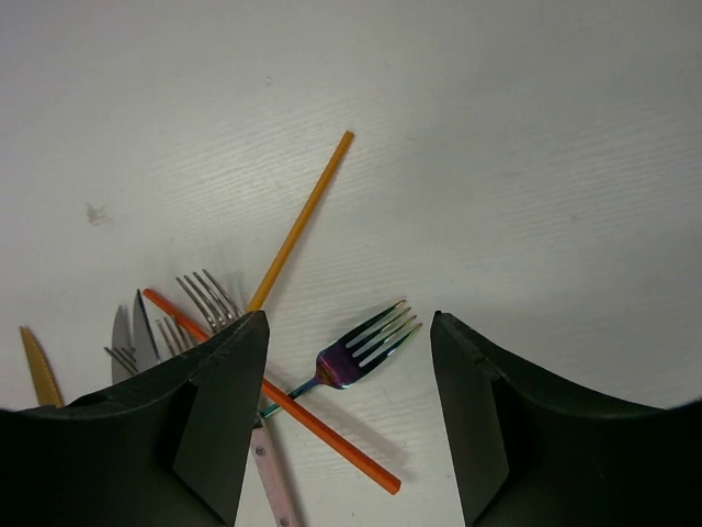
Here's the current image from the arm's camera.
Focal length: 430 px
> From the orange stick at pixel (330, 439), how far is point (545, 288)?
0.139 meters
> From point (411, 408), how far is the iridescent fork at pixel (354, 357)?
0.045 meters
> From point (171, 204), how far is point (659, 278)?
0.261 meters
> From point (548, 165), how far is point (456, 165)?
0.043 meters
